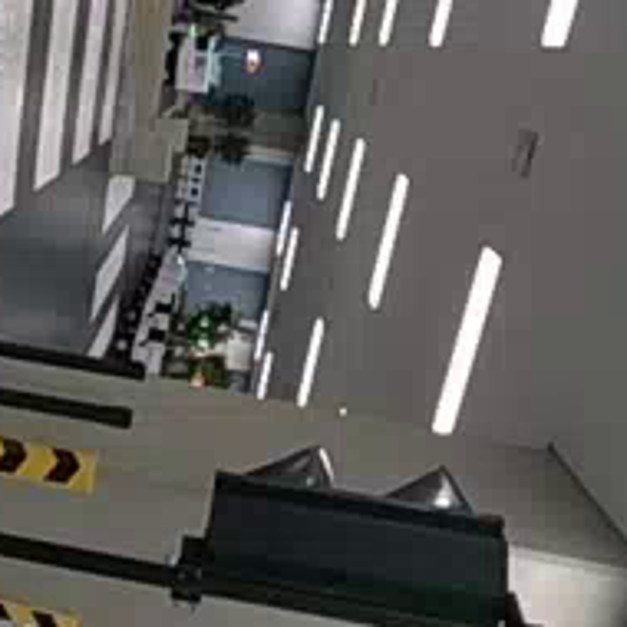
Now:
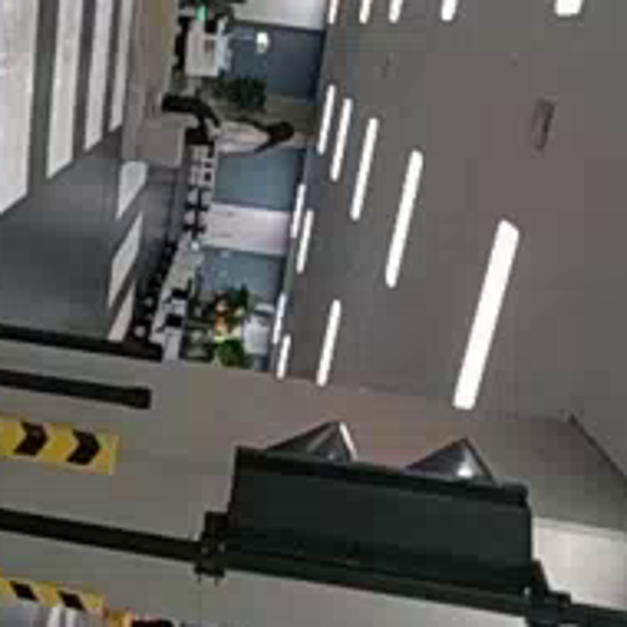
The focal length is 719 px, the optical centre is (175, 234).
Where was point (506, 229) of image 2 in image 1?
[489, 255]
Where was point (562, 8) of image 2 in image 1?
[548, 39]
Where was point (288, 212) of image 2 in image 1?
[274, 230]
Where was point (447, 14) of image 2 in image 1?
[435, 40]
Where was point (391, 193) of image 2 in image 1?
[376, 214]
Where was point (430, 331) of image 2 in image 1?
[411, 354]
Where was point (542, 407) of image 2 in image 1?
[520, 435]
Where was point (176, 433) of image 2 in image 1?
[156, 454]
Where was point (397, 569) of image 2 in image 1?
[373, 599]
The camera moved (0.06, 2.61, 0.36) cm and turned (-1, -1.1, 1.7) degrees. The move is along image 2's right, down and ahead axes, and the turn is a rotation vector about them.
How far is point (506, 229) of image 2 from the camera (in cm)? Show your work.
Same point in image 1: (489, 255)
Lens distortion: small
With the camera's turn undone = (489, 255) rotated by (1, 1.1, -1.7) degrees = (506, 233)
Shift in y = 233 − 229 = 4 px, too small to triangulate
Depth by eye ≈ 413.2 cm
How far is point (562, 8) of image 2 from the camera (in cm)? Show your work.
Same point in image 1: (548, 39)
Lens distortion: small
With the camera's turn undone = (548, 39) rotated by (1, 1.1, -1.7) degrees = (561, 12)
Shift in y = 12 − 8 = 4 px, too small to triangulate
Depth by eye ≈ 379.2 cm
